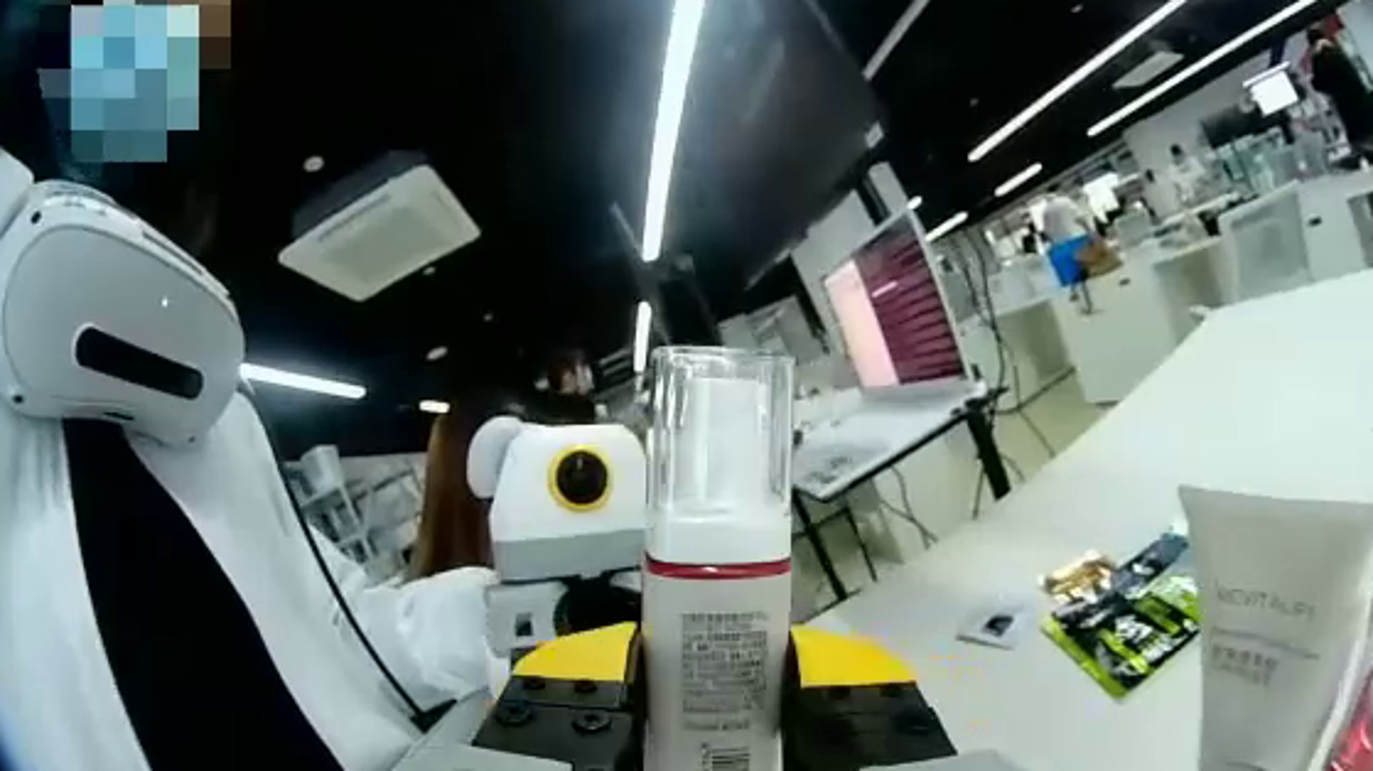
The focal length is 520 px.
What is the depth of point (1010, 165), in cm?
449.6
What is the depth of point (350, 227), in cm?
204.5
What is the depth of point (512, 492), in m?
0.194
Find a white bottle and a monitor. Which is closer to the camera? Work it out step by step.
White bottle: at (718, 568), depth ~ 9.4 cm
Monitor: at (885, 293), depth ~ 72.7 cm
Comparison: 9.4 < 72.7
Closer: white bottle
